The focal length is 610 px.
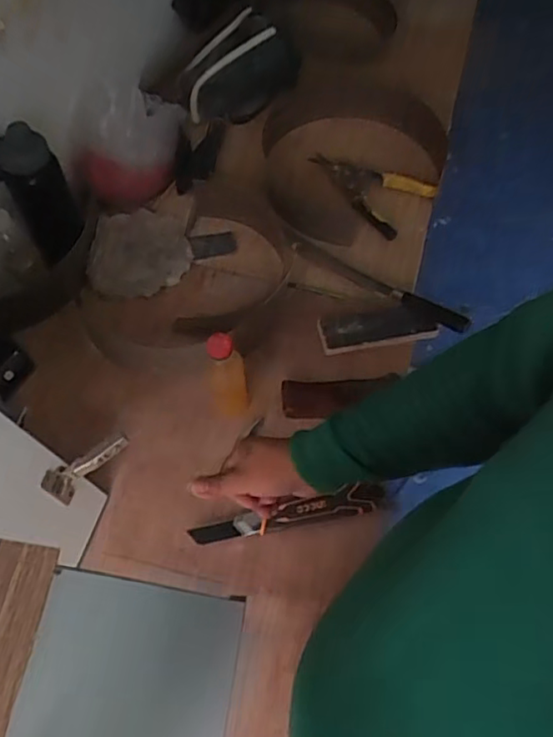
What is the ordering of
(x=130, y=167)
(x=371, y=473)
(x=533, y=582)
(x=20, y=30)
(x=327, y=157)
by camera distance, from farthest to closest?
(x=327, y=157) > (x=130, y=167) > (x=20, y=30) > (x=371, y=473) > (x=533, y=582)

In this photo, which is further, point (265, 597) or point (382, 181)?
point (382, 181)

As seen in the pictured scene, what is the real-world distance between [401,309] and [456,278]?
0.772m

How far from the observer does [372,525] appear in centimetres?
77.3

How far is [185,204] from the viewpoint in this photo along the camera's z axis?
1.038 m

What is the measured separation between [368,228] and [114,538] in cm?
61.4

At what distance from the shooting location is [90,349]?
0.930 metres

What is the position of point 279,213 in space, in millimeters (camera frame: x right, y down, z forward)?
(4, -262, 1019)

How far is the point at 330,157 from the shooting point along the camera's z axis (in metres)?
1.096

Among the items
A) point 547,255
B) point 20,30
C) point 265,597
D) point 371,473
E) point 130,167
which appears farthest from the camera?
point 547,255

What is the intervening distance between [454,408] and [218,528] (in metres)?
0.384

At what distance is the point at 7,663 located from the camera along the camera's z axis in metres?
0.206

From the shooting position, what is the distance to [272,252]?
99.4 centimetres

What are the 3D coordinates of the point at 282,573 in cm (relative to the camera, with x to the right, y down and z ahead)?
(0.7, 25.3, 75.2)

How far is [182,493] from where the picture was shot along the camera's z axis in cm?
80.7

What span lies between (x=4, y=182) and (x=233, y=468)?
1.731 ft

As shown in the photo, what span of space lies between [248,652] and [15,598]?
0.554 meters

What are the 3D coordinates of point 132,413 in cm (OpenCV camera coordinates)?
(-20.2, 6.4, 85.3)

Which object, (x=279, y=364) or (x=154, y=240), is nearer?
(x=279, y=364)

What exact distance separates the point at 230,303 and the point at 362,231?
252 millimetres

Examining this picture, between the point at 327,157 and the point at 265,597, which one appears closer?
the point at 265,597

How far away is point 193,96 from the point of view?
1.150 metres

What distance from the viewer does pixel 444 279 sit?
1595 mm
